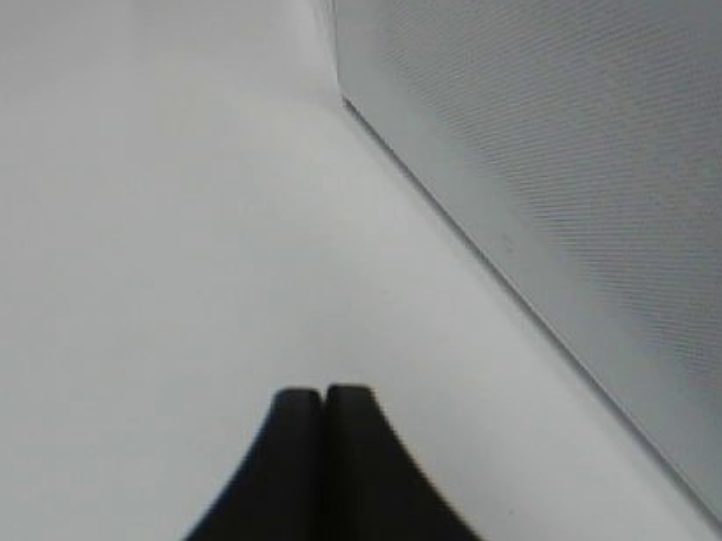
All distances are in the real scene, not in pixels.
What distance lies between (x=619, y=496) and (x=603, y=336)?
0.067 m

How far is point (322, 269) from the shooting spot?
466 millimetres

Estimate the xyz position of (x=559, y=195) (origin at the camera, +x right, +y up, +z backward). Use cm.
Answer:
(8.4, 3.2, -37.0)

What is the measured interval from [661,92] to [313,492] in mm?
235

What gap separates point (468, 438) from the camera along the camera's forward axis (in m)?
0.400

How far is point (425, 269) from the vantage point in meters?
0.462

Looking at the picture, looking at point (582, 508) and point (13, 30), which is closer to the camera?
point (582, 508)

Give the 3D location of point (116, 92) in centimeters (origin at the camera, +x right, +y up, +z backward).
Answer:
(-16.4, 12.0, -57.2)

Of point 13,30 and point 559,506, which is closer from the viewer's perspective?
point 559,506

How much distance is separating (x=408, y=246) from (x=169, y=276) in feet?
0.431

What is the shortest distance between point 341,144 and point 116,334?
0.585 feet

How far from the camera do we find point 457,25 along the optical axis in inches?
15.17

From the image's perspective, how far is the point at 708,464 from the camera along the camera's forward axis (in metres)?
0.361

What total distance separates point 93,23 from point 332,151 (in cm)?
23.2

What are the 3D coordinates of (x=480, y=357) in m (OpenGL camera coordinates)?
(0.058, -0.042, -0.426)

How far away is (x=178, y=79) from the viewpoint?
1.894 feet

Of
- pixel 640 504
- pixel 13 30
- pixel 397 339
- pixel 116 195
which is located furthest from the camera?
pixel 13 30

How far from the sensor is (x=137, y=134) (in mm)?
544

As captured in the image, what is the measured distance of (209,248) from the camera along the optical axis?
480 millimetres

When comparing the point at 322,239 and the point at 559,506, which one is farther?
the point at 322,239

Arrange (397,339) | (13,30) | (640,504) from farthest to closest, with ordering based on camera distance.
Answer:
(13,30) > (397,339) > (640,504)

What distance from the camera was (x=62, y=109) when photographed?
0.563 meters

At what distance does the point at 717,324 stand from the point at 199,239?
27.8 centimetres
